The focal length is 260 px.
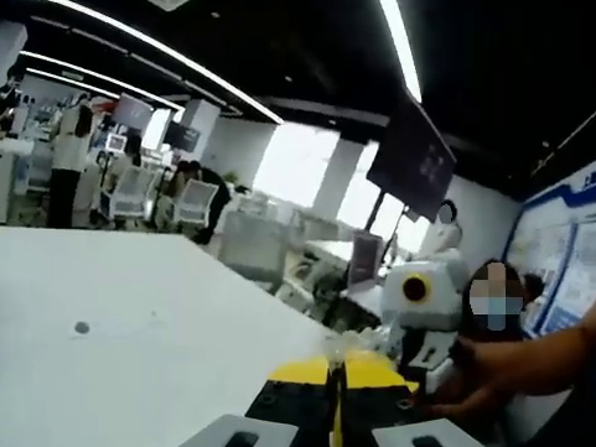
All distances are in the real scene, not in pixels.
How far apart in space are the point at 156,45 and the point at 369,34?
9.255 ft

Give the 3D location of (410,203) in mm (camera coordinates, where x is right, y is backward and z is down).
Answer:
(433, -948, -80)

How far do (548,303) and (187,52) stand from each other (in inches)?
219.45

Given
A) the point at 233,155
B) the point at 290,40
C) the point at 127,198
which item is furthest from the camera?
the point at 233,155

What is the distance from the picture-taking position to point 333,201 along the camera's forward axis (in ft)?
16.034

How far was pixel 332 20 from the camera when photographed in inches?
81.91

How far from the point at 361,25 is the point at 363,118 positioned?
6.457 feet

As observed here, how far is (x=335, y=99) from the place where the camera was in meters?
3.992

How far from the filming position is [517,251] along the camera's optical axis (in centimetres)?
263.6

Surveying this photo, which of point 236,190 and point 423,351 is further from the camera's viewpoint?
point 236,190

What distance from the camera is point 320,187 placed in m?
5.034

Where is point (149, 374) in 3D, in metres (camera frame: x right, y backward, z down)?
(-0.295, -0.377, 0.274)

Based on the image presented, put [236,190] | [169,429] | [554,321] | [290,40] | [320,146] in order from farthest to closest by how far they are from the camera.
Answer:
1. [320,146]
2. [236,190]
3. [290,40]
4. [554,321]
5. [169,429]

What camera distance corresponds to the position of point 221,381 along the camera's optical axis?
44.6cm

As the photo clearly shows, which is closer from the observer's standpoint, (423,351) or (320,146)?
(423,351)

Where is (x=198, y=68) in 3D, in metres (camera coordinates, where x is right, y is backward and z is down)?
(-1.629, -3.363, -2.383)

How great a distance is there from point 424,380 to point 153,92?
26.424 ft

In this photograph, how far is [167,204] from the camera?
2.875 meters

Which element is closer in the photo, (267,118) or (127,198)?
(127,198)

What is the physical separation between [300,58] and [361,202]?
8.919 ft

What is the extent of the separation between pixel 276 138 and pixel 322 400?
585.3 centimetres

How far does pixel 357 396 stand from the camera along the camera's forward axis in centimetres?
7.1

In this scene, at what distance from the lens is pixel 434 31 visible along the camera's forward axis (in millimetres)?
1598
